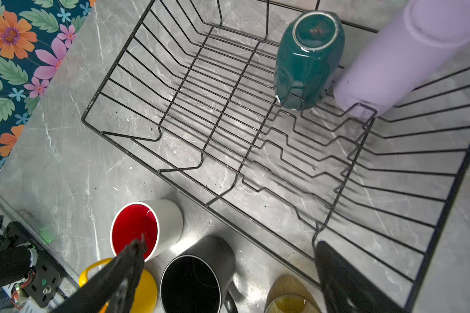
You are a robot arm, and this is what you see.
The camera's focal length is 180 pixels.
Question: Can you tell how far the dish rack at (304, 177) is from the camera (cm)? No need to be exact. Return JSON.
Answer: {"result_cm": 30}

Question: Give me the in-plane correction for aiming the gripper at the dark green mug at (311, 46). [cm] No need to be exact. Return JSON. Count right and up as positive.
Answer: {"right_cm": 9, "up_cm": 9}

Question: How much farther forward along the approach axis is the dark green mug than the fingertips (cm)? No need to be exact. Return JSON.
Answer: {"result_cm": 16}

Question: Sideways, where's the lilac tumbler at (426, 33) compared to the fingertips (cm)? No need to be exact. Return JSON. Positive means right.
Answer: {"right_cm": 18}

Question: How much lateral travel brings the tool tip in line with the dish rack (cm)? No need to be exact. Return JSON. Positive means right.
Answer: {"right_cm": 13}

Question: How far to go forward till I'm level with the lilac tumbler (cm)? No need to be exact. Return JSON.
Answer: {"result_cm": 12}

